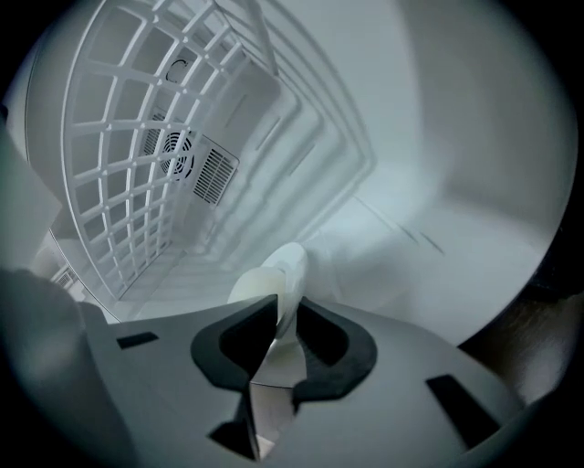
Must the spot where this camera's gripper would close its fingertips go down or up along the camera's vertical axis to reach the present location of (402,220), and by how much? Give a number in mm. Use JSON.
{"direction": "up", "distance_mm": 61}

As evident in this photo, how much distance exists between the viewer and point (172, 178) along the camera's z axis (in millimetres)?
143

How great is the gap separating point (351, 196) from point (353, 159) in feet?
0.183

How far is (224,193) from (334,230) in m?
0.184

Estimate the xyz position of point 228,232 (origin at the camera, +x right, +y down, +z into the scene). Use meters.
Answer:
(-0.121, 0.003, 0.256)

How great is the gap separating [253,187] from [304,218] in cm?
9.6

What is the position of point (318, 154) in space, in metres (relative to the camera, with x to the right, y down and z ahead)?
(0.039, -0.107, 0.175)

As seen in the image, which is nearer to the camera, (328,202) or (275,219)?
(328,202)

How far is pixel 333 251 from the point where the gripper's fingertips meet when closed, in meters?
0.068

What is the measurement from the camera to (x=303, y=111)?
5.79 inches

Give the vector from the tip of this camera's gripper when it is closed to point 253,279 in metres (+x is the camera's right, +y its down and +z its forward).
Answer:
(-0.033, -0.001, 0.036)

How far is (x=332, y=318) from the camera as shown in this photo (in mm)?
69

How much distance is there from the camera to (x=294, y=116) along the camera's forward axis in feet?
0.497

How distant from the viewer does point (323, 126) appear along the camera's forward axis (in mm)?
154

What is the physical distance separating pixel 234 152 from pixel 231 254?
0.662 ft

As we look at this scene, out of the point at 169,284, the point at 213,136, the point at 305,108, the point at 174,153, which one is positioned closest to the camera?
the point at 174,153

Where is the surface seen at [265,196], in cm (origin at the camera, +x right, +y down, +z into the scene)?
(-4.1, -5.5, 21.5)

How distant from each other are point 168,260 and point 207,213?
5.21 inches

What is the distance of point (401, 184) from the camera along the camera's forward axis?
0.102 metres

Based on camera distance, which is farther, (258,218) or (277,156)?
(258,218)

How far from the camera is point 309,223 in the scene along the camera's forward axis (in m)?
0.226

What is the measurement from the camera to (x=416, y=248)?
0.227 ft

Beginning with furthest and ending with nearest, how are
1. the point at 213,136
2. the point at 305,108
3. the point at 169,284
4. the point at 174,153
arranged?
the point at 169,284, the point at 213,136, the point at 305,108, the point at 174,153

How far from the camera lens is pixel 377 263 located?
0.090 m

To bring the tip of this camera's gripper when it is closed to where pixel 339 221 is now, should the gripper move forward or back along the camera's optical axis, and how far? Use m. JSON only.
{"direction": "forward", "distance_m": 0.052}

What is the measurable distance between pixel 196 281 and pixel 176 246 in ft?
0.303

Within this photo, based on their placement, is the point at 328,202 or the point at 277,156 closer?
the point at 277,156
